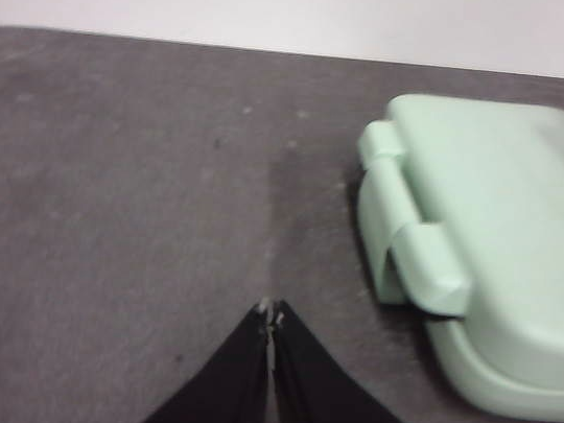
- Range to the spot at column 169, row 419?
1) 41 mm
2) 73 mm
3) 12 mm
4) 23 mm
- 2)
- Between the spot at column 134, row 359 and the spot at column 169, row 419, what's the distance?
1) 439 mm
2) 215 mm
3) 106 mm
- 2)
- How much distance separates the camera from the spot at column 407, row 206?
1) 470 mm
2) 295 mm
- 2)
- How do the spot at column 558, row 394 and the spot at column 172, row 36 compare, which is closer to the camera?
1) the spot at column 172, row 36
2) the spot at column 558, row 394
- 2)
